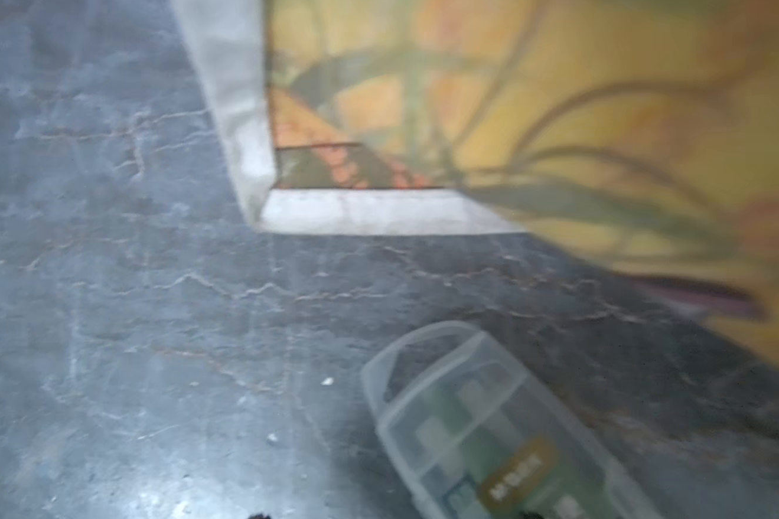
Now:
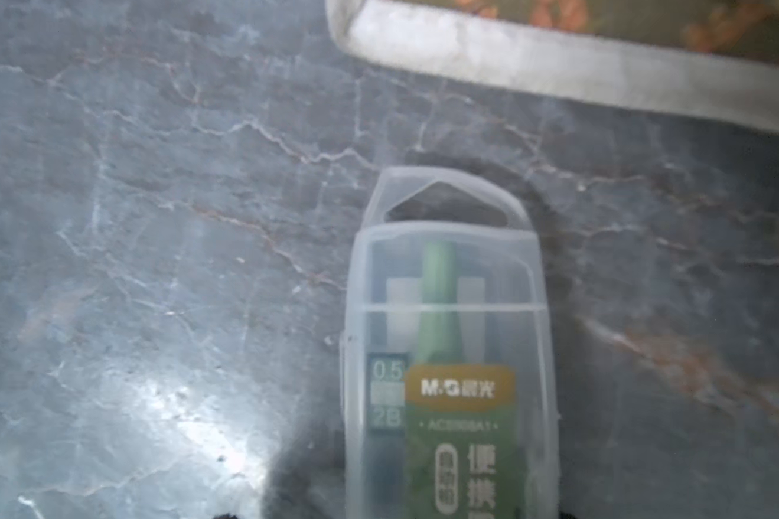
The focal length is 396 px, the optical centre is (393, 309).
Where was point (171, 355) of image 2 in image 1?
[145, 472]
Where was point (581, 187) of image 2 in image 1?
[447, 283]
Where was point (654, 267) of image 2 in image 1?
[512, 335]
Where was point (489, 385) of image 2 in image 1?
moved
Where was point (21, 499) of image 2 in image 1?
out of view
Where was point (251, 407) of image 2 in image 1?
[217, 505]
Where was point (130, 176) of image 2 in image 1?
[99, 331]
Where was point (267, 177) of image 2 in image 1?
[208, 314]
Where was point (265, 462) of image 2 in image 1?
out of view
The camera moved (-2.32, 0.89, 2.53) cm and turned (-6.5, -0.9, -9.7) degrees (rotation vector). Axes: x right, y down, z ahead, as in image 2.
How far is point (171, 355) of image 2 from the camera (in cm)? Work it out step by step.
Same point in image 1: (145, 472)
Lens distortion: small, but non-square pixels can throw off triangulation
Estimated depth ≈ 10.7 cm
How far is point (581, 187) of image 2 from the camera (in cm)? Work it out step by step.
Same point in image 1: (447, 283)
Lens distortion: small, but non-square pixels can throw off triangulation
Estimated depth ≈ 9.2 cm
